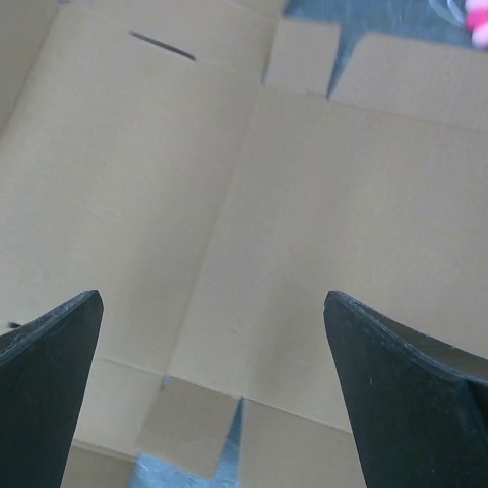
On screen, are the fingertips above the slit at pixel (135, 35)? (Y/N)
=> N.
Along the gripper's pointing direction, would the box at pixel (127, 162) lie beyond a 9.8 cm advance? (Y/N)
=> Y
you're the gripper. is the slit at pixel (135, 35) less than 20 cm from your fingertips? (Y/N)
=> N
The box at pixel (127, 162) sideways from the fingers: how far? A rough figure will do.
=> About 7 cm left.
